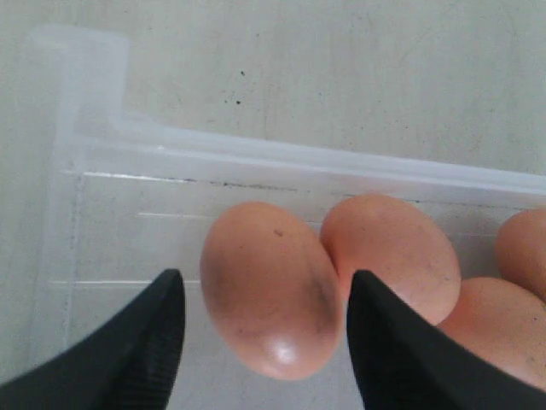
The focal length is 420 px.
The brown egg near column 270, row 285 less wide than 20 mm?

No.

